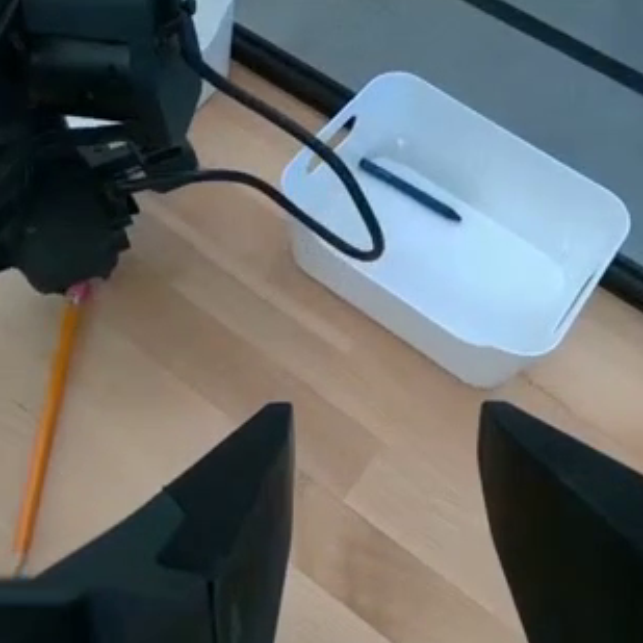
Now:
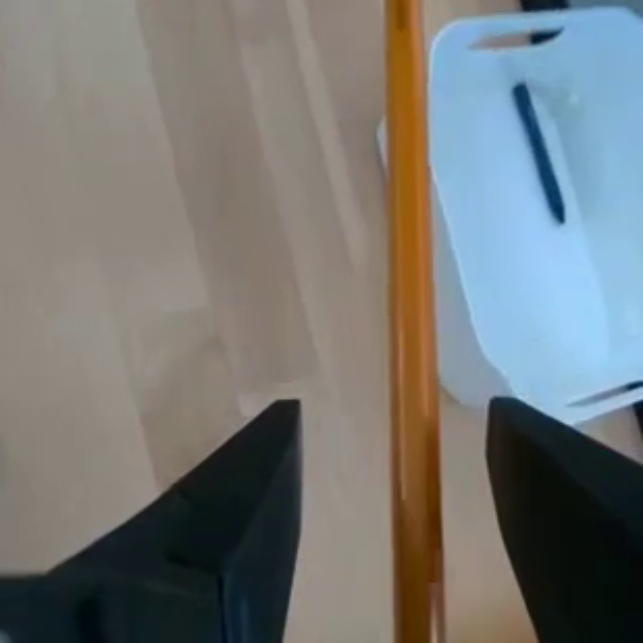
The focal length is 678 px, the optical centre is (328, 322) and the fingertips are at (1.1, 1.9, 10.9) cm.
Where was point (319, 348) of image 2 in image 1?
[370, 428]
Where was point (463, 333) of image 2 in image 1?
[444, 340]
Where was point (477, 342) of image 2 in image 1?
[458, 338]
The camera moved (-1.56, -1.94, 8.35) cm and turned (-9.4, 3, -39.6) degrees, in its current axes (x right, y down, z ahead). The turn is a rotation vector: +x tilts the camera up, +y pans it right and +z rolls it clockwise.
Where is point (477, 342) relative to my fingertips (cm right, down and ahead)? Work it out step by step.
In image 1: (458, 338)
Lens distortion: small
With the camera's turn undone = (458, 338) rotated by (9.4, -3, 39.6) degrees = (421, 302)
Disparity in x = 421 - 477 = -56 px
Pixels from centre = 421 - 328 = 93 px
Depth = (focal length * move right - pixels from centre * move ahead) / disparity = (678 * (-1.56) - 93 * 8.35) / (-56) = (-1057.68 - 776.55) / (-56) = -1834.23 / (-56) = 32.8 cm
Right of the camera = (x - centre x) * depth / focal length = (477 - 328) * 32.8 / 678 = 7.2 cm
Down from the camera = (y - centre y) * depth / focal length = (342 - 322) * 32.8 / 678 = 1.0 cm
Offset = (right, down, depth) - fingertips = (7.2, 1.0, 32.8) - (1.1, 1.9, 10.9) = (6.1, -0.9, 21.9) cm
Between the fingers? no
